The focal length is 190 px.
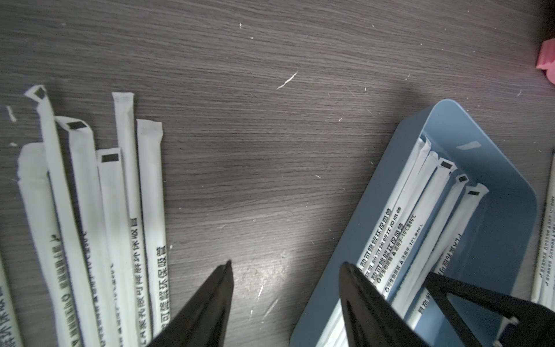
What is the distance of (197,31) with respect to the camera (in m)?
0.151

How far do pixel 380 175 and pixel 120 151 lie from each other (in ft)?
0.694

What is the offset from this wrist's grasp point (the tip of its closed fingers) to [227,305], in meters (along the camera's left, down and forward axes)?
(0.025, 0.010, -0.004)

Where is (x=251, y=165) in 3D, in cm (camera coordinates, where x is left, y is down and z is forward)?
(2.5, -0.2, 16.2)

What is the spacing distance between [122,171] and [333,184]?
168 millimetres

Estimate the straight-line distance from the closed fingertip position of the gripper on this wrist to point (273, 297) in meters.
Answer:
0.090

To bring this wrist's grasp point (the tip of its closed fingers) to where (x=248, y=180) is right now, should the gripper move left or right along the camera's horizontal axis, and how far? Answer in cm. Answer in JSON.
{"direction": "left", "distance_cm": 2.7}

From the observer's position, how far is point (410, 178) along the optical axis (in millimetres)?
198

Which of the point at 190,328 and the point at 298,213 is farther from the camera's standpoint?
the point at 298,213

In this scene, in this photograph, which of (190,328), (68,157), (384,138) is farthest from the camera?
(384,138)

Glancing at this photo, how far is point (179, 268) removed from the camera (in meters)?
0.146

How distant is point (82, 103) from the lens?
13.0 centimetres

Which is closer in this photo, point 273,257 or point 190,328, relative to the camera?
point 190,328

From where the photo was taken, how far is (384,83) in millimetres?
203

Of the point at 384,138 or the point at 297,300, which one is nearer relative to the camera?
the point at 297,300

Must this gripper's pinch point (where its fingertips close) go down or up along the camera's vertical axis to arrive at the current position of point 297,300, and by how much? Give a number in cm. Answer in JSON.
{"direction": "down", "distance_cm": 6.0}

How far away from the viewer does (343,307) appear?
8.0 cm

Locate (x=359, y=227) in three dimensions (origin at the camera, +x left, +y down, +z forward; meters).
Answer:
(-0.068, 0.048, 0.169)

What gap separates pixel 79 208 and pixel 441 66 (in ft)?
1.195

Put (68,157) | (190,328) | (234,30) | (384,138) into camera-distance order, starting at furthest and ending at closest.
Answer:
(384,138)
(234,30)
(68,157)
(190,328)

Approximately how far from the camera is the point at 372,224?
0.155m

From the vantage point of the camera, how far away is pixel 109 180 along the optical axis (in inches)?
5.23

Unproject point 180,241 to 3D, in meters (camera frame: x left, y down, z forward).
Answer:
(0.076, 0.052, 0.146)

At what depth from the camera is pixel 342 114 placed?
188mm

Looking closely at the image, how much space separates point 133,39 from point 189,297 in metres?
0.183

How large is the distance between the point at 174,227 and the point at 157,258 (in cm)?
2.2

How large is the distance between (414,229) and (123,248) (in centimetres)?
25.5
